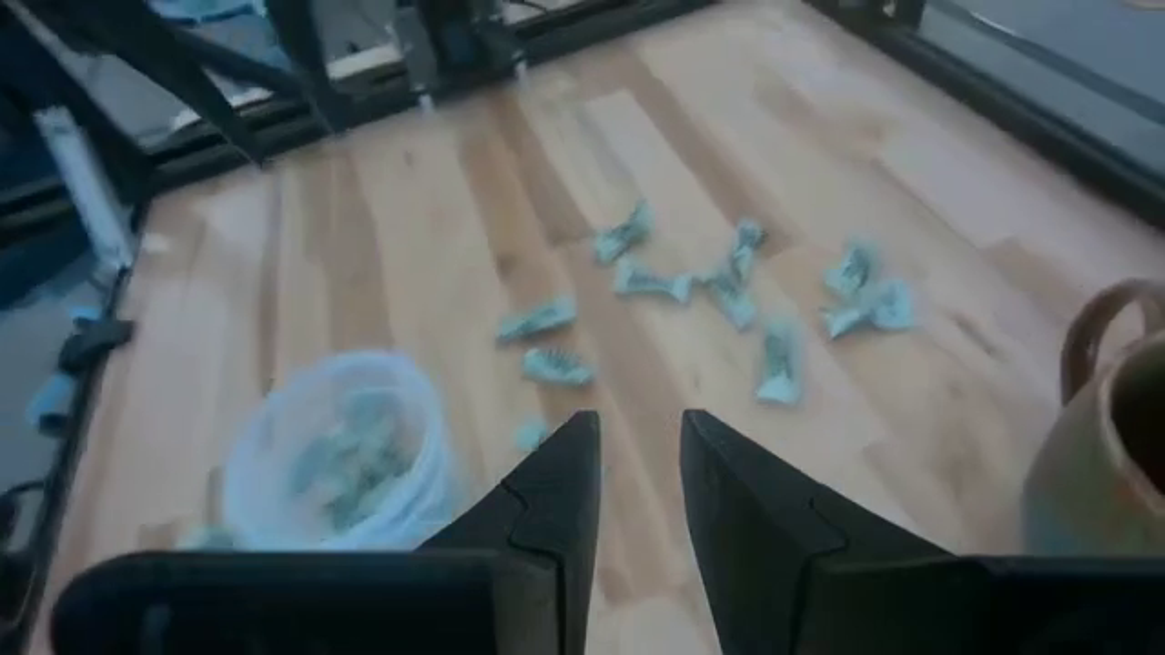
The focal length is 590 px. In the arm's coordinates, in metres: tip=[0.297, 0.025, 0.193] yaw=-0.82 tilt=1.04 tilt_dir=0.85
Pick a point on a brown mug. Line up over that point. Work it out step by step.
Brown mug: pixel (1094, 484)
Spot straight below the gripper: (678, 653)
Gap right in the picture ≈ 0.146 m
Gap up in the picture ≈ 0.031 m
Picture right, in the arm's axes = (cos(yaw), sin(yaw)) = (cos(-0.82), sin(-0.82)) = (0.682, -0.731)
Picture up, in the arm's axes = (-sin(yaw), cos(yaw)) = (0.731, 0.682)
Move = gap right × picture right + gap up × picture up = 0.146 × (0.682, -0.731) + 0.031 × (0.731, 0.682) = (0.122, -0.086) m
New position = tip + move = (0.297, 0.025) + (0.122, -0.086) = (0.419, -0.061) m
Length of the move = √(0.122² + (-0.086)²) = 0.149 m
Lined up to begin with (within 0.02 m)? 0.149 ≥ 0.02, so no
